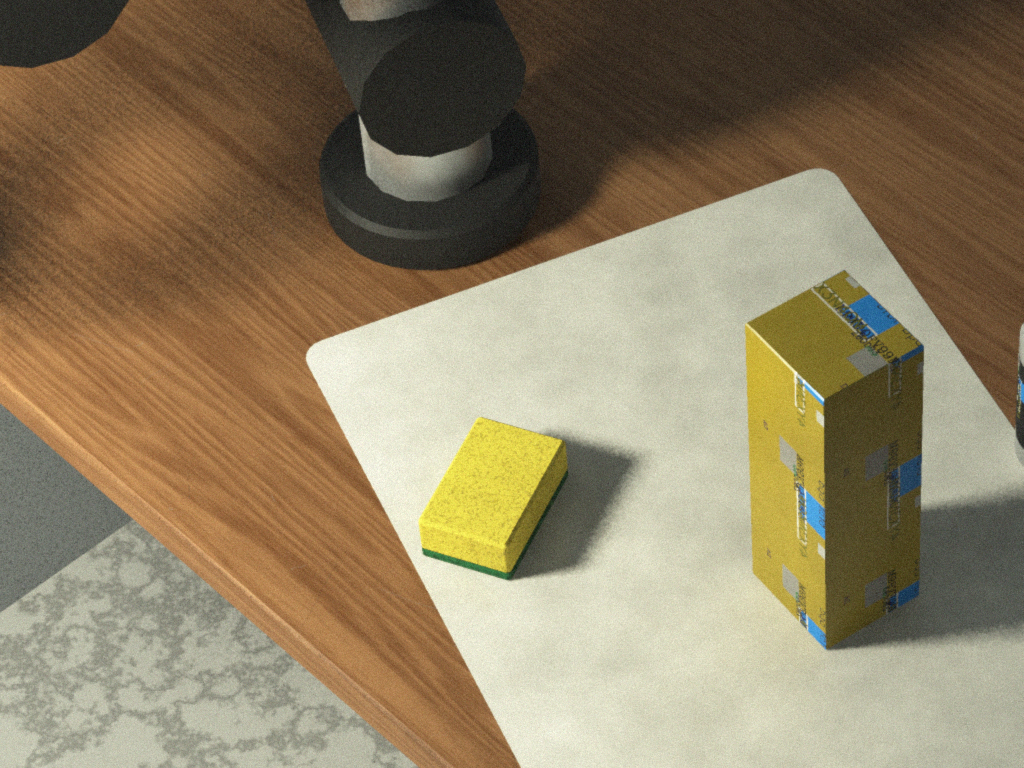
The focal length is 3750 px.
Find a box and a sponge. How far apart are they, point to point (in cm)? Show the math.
Box: at (835, 457), depth ~ 199.4 cm
Sponge: at (493, 498), depth ~ 216.1 cm
Difference across the image ~ 18.5 cm
Depth difference = 216.1 - 199.4 = 16.7 cm
Distance = sqrt(difference across the image**2 + depth difference**2) = sqrt(18.5**2 + 16.7**2) = 24.9 cm
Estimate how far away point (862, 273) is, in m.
2.304
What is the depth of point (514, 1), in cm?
249.3
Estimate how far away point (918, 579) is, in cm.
212.0
